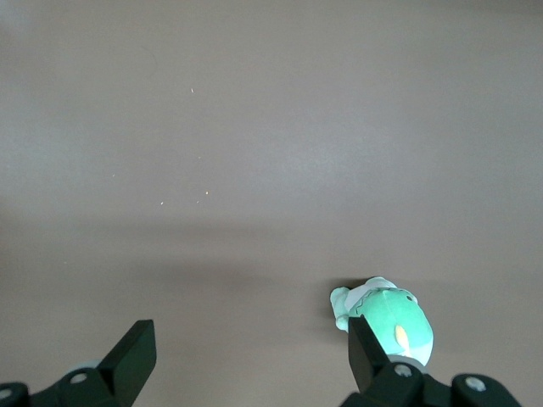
Measure the gap from the fingertips to the plush toy. (Unit: centimetres) Answer in JSON.
Answer:
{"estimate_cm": 29.6}
